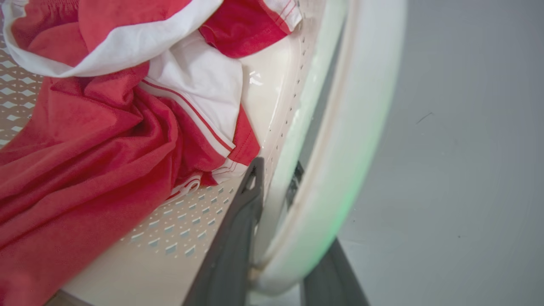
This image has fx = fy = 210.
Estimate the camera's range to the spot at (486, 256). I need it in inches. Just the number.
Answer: 8.2
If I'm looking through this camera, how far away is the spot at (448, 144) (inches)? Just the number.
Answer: 8.2
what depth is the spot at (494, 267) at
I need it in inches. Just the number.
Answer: 8.2
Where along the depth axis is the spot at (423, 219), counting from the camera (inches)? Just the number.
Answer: 8.6
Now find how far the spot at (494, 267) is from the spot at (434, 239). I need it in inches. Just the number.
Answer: 2.9
